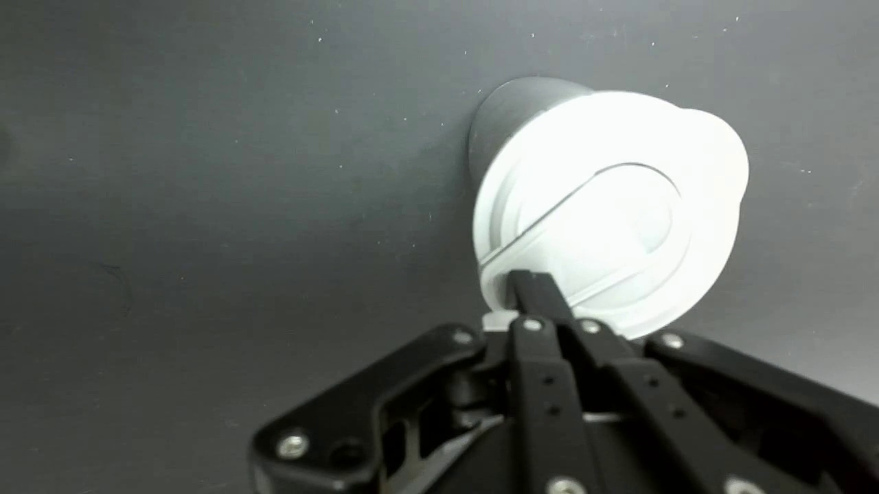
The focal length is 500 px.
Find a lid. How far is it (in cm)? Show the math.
Location: (612, 182)
Endpoints: (480, 184), (734, 236)
Size in the image = sqrt((734 - 480)^2 + (236 - 184)^2) = 259 px
Physical size ≈ 8.5 cm
Distance = focal length * physical size / size in the image = 500 * 8.5 / 259 = 16.4 cm
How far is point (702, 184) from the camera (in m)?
0.160
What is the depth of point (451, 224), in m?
0.408
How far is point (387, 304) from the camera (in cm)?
43.6
